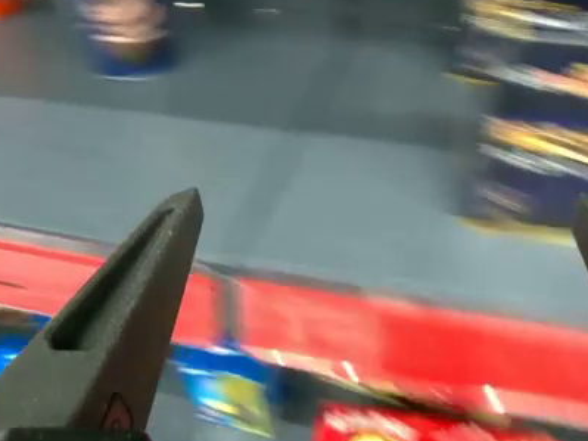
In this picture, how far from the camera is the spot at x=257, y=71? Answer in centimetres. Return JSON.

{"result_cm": 38.6}

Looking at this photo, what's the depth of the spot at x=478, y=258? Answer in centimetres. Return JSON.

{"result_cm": 23.7}

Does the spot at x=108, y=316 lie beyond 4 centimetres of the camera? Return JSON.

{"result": true}

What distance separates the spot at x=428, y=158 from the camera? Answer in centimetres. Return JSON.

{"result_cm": 29.4}

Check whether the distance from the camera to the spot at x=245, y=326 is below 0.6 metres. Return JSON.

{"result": true}

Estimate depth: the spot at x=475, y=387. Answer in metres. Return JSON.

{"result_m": 0.231}

